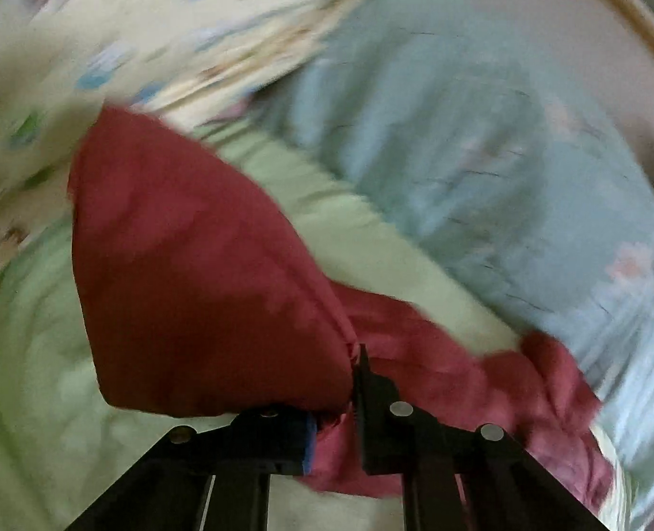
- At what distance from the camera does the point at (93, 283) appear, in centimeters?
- 8.3 centimeters
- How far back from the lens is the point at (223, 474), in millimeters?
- 49 millimeters
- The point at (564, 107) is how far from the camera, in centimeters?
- 23.2 centimeters
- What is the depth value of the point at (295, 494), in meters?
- 0.150 meters
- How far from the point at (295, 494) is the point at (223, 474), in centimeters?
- 14.3 centimeters
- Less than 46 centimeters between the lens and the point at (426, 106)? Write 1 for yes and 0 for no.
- 1
